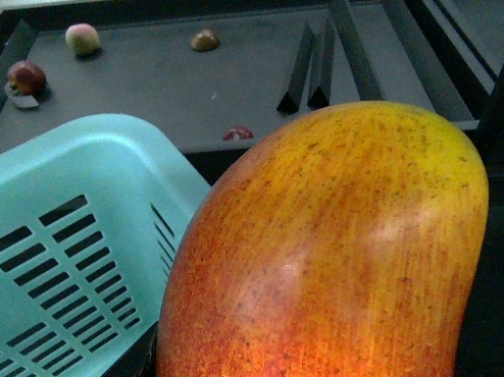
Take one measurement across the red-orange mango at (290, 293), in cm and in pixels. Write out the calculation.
Real span ≈ 5.2 cm
Endpoints: (165, 293), (468, 293)
Span in pixels = 468 - 165 = 303 px
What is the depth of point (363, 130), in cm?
6.6
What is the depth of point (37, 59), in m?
1.128
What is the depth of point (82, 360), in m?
0.309
